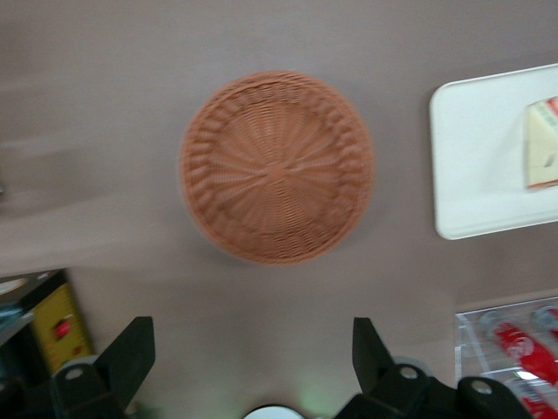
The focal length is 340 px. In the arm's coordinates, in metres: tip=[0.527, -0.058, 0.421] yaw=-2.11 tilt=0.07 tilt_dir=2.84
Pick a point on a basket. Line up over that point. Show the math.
Basket: pixel (276, 166)
Spot straight below the gripper: (268, 189)
Gap right in the image: about 0.014 m
Gap up in the image: about 0.037 m
Image right, in the arm's axes = (cos(yaw), sin(yaw)) = (cos(-2.11), sin(-2.11)) = (-0.513, -0.858)
Image up, in the arm's axes = (-sin(yaw), cos(yaw)) = (0.858, -0.513)
Move = gap right * image right + gap up * image up = 0.014 * (-0.513, -0.858) + 0.037 * (0.858, -0.513) = (0.025, -0.031) m
New position = tip + move = (0.527, -0.058) + (0.025, -0.031) = (0.552, -0.089) m
Length of the move = sqrt(0.025^2 + (-0.031)^2) = 0.040 m
Lined up to begin with (within 0.02 m)? 0.040 >= 0.02, so no
